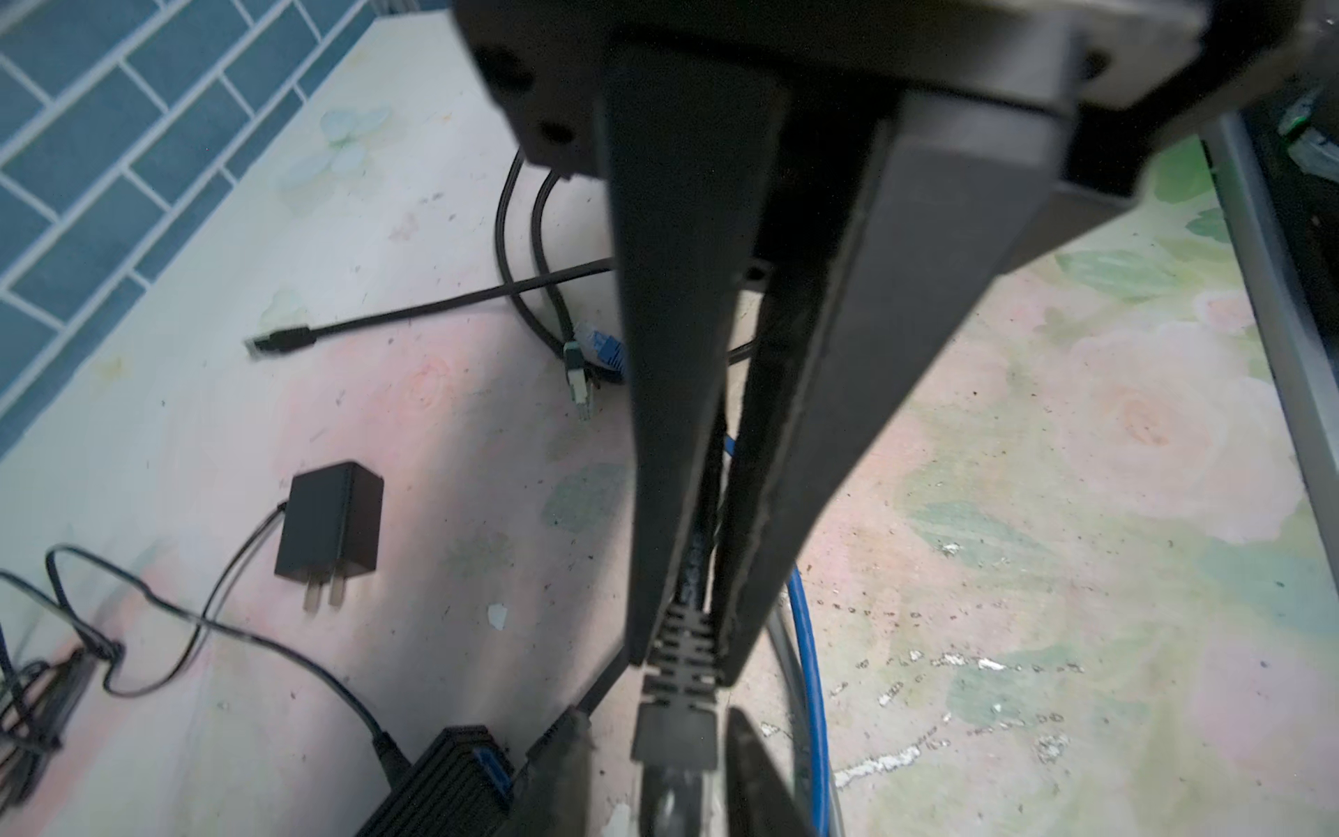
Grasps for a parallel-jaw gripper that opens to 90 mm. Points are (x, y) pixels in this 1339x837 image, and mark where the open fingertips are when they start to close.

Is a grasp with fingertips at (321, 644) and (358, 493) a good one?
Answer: No

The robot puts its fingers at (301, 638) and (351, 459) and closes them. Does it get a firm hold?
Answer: Yes

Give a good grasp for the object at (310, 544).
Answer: [[276, 585], [408, 542]]

